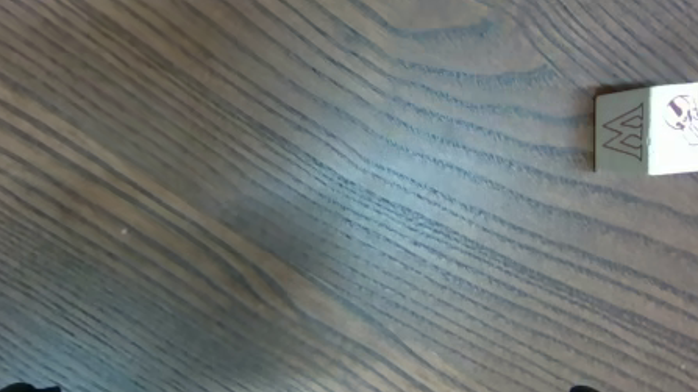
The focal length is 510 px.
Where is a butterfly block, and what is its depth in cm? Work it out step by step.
Position in the image: (664, 124)
Edges: (663, 86), (663, 174)
Apparent size = 174 - 86 = 88 px
True size ≈ 3.0 cm
Depth = focal length × true size / apparent size = 510 × 3.0 / 88 = 17.4 cm
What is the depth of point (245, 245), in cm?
19.9
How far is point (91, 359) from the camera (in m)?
0.199
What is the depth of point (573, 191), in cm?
20.8
